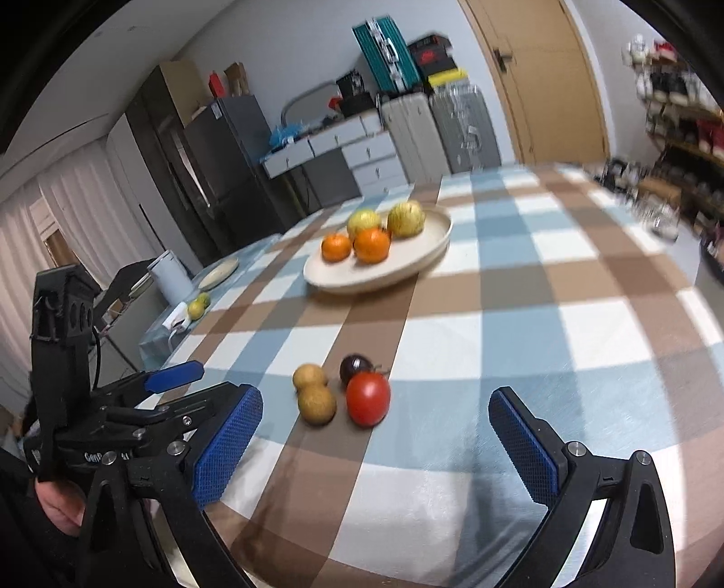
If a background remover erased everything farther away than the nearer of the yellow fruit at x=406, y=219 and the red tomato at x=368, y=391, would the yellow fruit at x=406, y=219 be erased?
yes
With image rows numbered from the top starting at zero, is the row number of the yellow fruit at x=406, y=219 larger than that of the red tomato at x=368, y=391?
no
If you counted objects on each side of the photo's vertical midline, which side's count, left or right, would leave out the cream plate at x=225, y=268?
right
